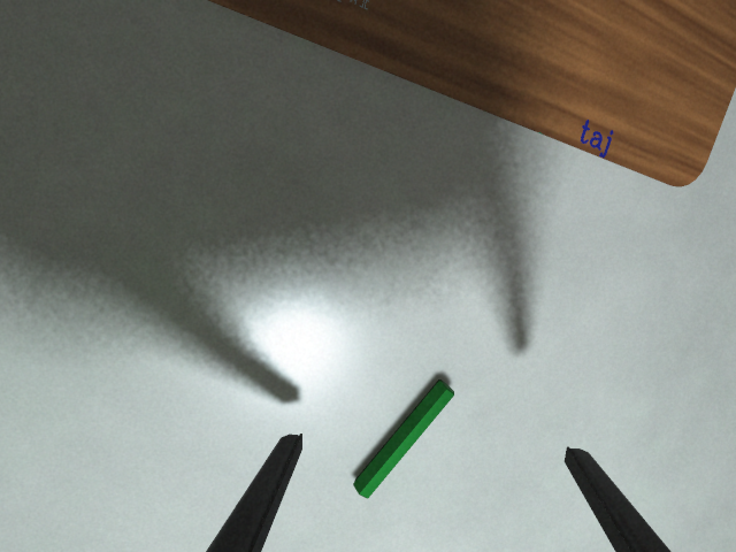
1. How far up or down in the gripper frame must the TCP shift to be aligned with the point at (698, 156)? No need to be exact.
up: 0.08 m
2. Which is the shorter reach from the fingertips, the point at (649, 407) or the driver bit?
the driver bit
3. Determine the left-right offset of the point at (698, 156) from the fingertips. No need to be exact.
right: 0.10 m
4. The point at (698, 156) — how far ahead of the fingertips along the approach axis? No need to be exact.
0.06 m
